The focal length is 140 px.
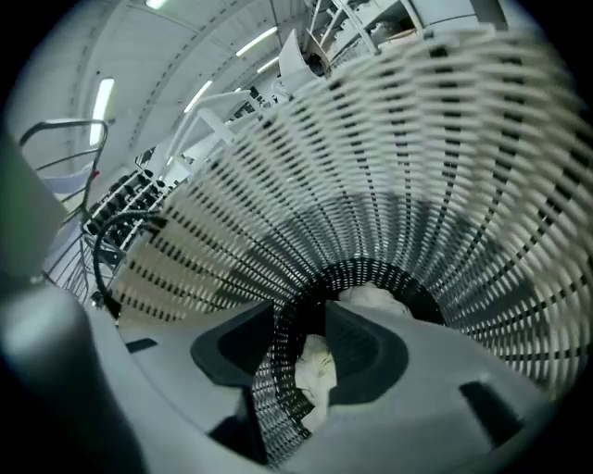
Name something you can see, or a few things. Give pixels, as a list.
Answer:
- mesh wall [417, 186]

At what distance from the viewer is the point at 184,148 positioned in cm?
84.3

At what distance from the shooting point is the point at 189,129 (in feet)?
2.12
